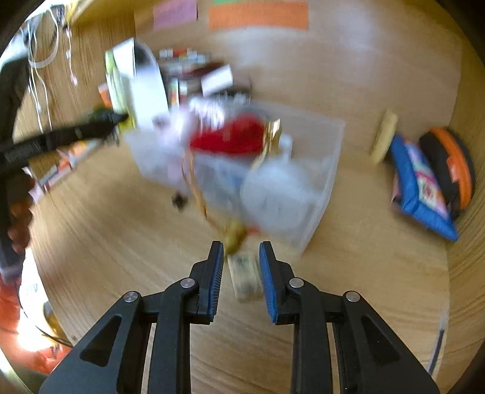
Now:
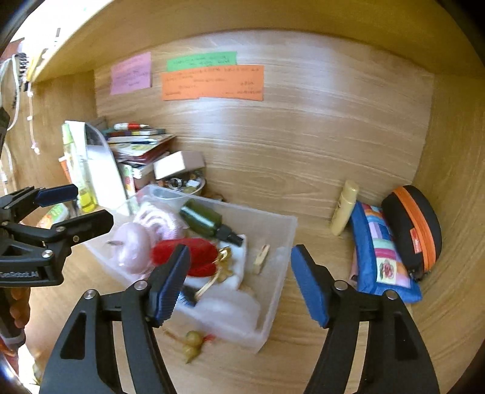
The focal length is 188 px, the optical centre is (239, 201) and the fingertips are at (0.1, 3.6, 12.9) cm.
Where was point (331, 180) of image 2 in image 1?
[371, 111]
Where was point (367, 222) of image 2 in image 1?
[406, 150]
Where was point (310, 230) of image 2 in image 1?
[351, 154]
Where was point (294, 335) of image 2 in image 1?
[340, 239]
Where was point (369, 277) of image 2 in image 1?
[412, 192]
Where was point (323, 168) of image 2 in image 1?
[364, 98]
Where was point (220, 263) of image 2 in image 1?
[269, 140]
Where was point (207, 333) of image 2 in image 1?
[250, 224]
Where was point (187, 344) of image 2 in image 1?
[227, 232]
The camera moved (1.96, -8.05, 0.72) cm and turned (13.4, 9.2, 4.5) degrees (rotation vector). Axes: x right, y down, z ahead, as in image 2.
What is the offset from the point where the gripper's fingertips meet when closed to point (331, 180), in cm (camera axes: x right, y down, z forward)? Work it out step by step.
Match in image 1: (371, 111)
Lens distortion: too large to triangulate
Estimated depth ≈ 31.5 cm
Right of the camera ≈ 16.9 cm
Down from the camera ≈ -3.9 cm
Offset = (right, down, depth) - fingertips = (16.9, -3.9, 31.5) - (0.1, 3.6, 12.9) = (16.8, -7.5, 18.6) cm
If I closed now, would that point be between the fingertips? no
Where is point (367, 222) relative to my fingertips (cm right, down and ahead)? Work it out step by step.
Match in image 1: (406, 150)
Lens distortion: too large to triangulate
Estimated depth ≈ 24.5 cm
Right of the camera ≈ 20.1 cm
Down from the camera ≈ 3.3 cm
Offset = (right, down, depth) - fingertips = (20.1, 3.3, 24.5) - (0.1, 3.6, 12.9) = (20.0, -0.3, 11.6) cm
If I closed now, would that point be between the fingertips? no
